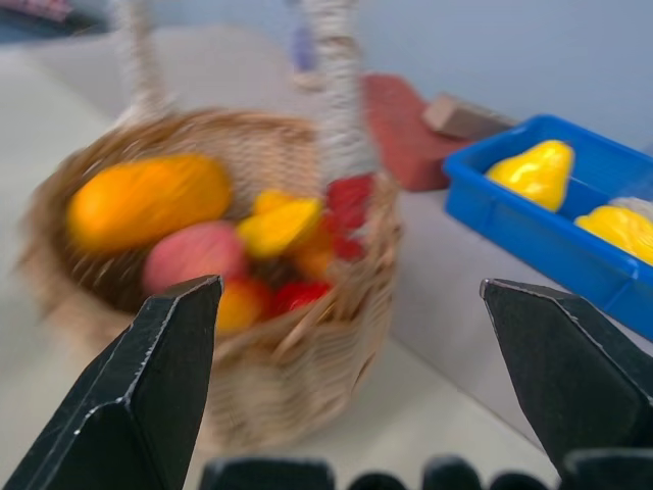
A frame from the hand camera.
Where in the image do you see the wicker basket, and how far from the camera (in centimetres)? -> (x=296, y=383), 16cm
What's the distance to the surface at (x=584, y=388) from the camera position in centimetres? Roughly is fine. -> 7cm
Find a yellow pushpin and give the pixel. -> No yellow pushpin in this image
which one is more distant the surface at (x=599, y=342) or the surface at (x=104, y=279) -> The surface at (x=104, y=279)
